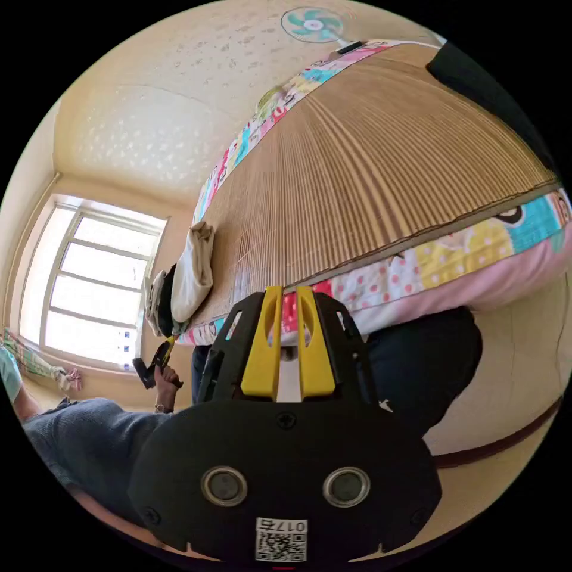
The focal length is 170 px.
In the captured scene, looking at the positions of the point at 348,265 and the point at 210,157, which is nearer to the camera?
the point at 348,265

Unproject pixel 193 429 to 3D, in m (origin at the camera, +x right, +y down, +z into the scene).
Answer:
(-0.029, 0.045, 0.039)

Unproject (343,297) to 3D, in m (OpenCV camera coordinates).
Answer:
(0.077, 0.006, 0.206)

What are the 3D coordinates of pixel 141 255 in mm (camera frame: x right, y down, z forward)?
(-1689, -431, 1536)

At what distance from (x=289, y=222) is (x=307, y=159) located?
0.549ft

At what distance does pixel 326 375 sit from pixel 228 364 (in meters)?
0.042

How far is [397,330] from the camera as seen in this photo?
0.588 feet

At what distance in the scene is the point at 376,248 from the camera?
0.177m

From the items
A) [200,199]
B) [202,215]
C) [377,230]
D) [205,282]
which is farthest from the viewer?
[200,199]

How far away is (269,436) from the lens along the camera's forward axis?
4.0cm

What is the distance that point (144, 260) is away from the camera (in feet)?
5.126

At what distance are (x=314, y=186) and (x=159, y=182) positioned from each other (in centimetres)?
214.6

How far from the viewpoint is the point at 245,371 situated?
0.214ft

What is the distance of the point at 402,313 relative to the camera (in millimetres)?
158

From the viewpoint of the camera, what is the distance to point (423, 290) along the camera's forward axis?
0.435ft

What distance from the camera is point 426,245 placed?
0.132 meters

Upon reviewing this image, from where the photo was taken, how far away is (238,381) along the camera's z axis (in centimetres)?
6.1

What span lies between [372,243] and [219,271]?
1.609 feet

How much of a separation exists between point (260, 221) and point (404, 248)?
1.124 ft

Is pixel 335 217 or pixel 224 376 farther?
pixel 335 217

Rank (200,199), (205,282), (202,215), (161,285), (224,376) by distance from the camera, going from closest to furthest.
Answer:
1. (224,376)
2. (205,282)
3. (161,285)
4. (202,215)
5. (200,199)

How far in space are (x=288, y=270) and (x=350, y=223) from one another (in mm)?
129

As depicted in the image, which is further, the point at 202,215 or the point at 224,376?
the point at 202,215
